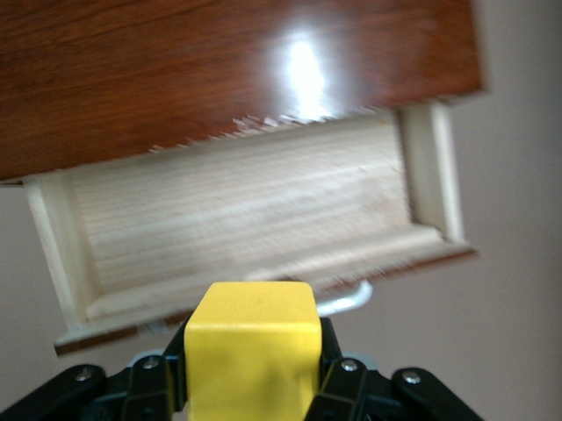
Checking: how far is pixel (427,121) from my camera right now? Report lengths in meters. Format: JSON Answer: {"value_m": 0.293}
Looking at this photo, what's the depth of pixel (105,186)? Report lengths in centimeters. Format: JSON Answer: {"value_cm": 29.5}
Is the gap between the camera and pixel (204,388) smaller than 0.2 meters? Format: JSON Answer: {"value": true}
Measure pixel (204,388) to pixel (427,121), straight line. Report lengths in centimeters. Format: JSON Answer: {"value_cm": 26.9}
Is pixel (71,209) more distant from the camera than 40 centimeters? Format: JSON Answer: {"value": false}
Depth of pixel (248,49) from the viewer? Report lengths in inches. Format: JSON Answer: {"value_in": 8.6}
